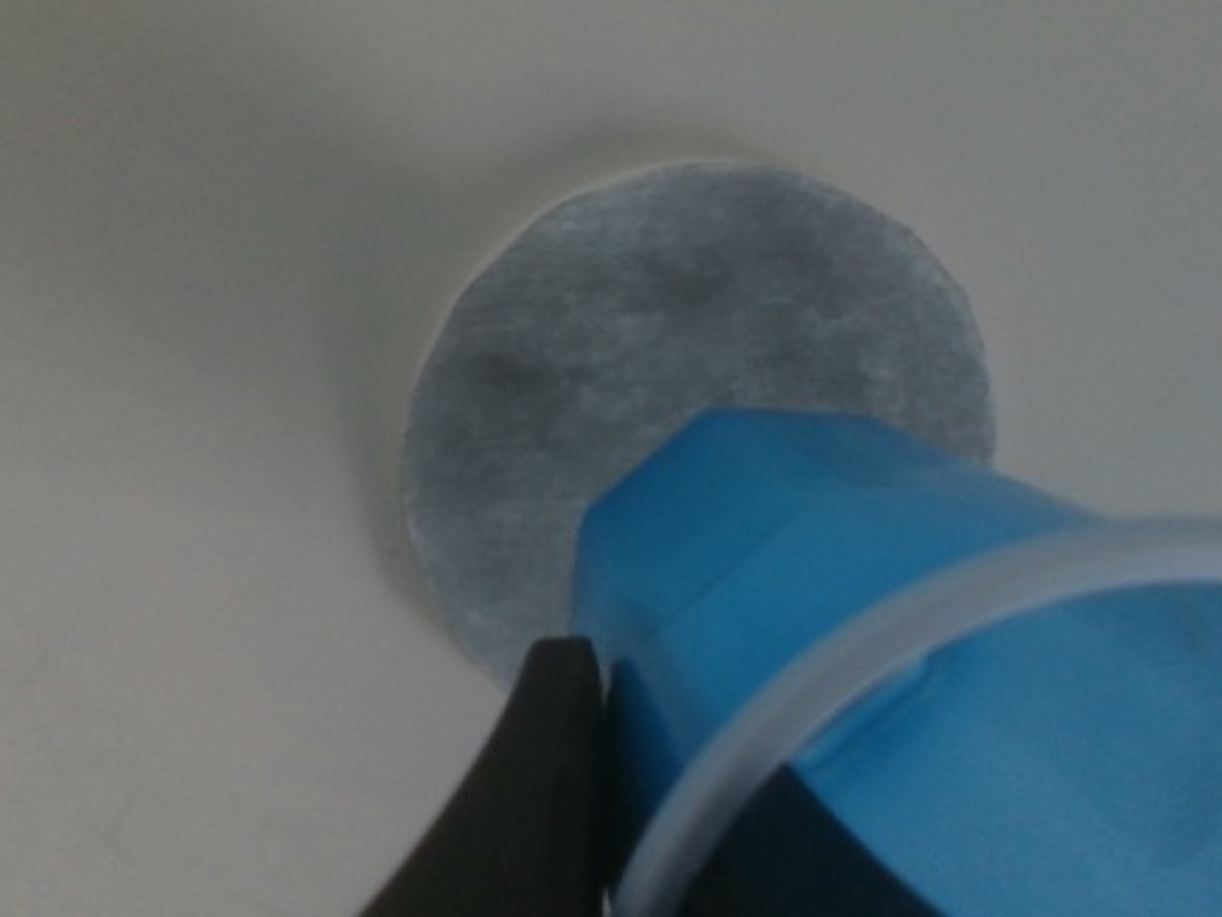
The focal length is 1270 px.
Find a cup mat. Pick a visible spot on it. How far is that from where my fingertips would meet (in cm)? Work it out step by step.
Where the fingertips would meet: pixel (630, 743), depth ≈ 11.9 cm
Cup mat: pixel (643, 329), depth ≈ 18.0 cm
Forward = object depth - fingertip depth = 18.0 - 11.9 = 6.1 cm
Right of the fingertips ≈ 0.4 cm
Down from the fingertips ≈ -4.3 cm
Straight-line distance = sqrt(forward^2 + right^2 + down^2) = sqrt(6.1^2 + 0.4^2 + (-4.3)^2) = 7.5 cm
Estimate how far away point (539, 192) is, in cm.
18.5
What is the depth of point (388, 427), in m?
0.189
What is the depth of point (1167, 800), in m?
0.171
